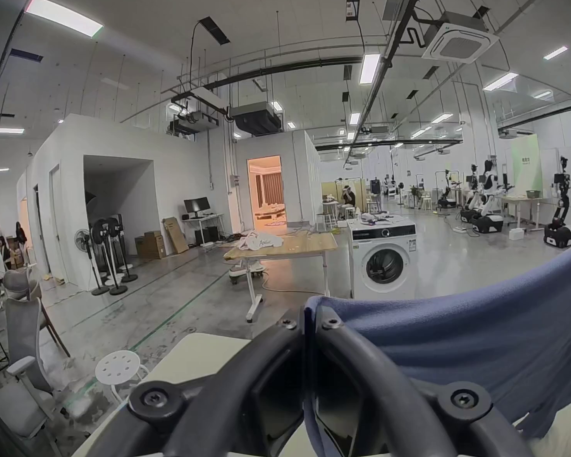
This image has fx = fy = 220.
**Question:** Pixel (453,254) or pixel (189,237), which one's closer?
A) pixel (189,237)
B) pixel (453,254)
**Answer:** B

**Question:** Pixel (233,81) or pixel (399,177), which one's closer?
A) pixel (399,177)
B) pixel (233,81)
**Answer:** B

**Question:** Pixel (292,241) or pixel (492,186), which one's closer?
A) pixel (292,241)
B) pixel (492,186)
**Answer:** A

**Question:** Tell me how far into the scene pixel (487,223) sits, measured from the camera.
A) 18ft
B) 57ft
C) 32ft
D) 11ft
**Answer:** D

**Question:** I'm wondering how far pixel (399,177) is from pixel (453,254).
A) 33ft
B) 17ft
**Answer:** B

